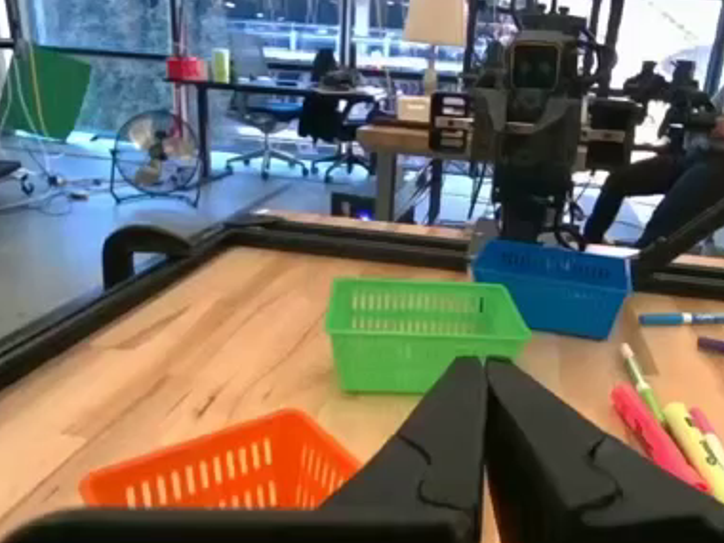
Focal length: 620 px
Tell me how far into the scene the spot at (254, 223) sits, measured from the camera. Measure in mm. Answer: Approx. 842 millimetres
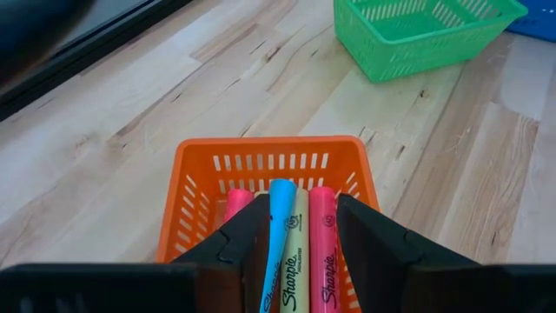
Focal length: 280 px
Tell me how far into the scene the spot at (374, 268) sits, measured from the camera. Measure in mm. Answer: Approx. 75 millimetres
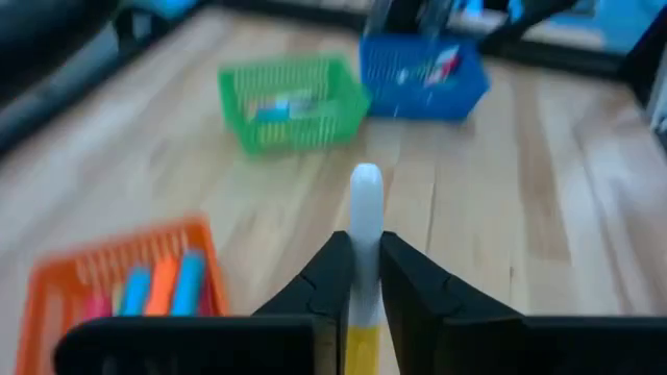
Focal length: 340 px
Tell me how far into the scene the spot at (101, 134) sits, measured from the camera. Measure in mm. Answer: Approx. 386 millimetres
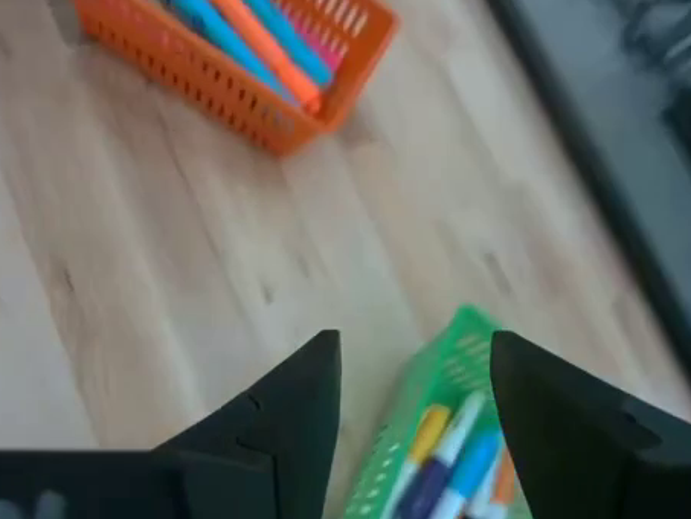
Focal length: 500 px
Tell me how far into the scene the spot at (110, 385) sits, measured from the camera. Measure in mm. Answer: Approx. 215 millimetres
